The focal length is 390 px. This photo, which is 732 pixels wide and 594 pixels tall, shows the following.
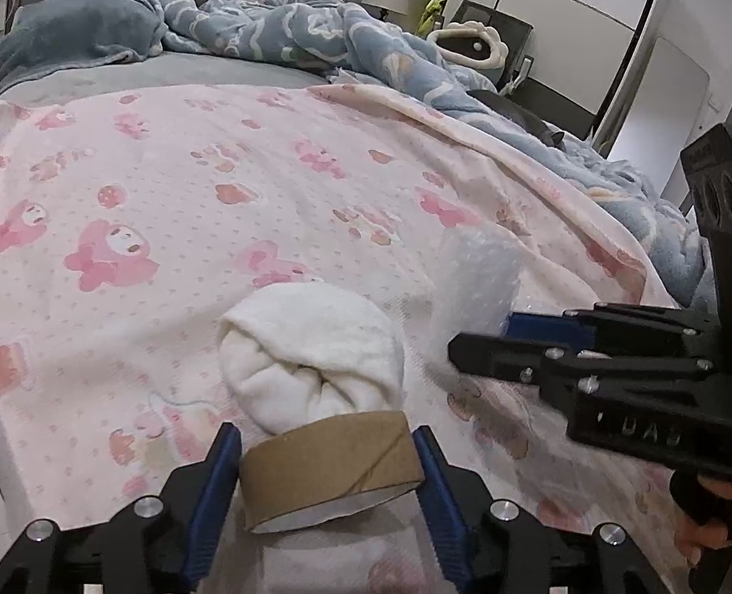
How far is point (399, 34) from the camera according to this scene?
628 mm

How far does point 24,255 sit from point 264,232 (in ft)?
0.503

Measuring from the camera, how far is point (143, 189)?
23.2 centimetres

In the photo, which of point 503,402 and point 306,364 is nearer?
point 306,364

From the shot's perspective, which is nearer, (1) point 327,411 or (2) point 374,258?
(1) point 327,411

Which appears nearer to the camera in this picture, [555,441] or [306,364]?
[306,364]

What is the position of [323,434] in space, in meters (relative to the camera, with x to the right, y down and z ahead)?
(-0.010, 0.034, 0.094)

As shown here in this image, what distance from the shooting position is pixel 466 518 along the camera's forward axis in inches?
2.79

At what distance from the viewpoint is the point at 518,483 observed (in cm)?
15.4

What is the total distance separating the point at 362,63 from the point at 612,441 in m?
0.712

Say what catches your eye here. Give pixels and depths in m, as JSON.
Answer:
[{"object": "white rolled towel", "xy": [312, 352], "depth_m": 0.129}, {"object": "bed", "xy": [175, 180], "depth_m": 0.251}, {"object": "pink blanket", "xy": [201, 218], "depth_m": 0.224}, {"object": "brown cardboard tape roll", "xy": [331, 469], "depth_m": 0.087}, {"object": "blue-grey duvet", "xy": [303, 28], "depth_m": 0.674}, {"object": "bubble wrap", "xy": [481, 276], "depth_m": 0.158}]

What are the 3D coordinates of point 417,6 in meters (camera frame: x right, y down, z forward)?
(0.389, -1.903, 2.017)

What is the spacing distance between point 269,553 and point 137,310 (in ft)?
0.400

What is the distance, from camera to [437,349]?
17.9cm

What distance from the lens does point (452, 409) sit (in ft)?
0.575

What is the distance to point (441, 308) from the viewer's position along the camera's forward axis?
16.9 centimetres

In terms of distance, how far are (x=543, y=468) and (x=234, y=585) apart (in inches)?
5.82

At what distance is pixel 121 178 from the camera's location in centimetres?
23.7
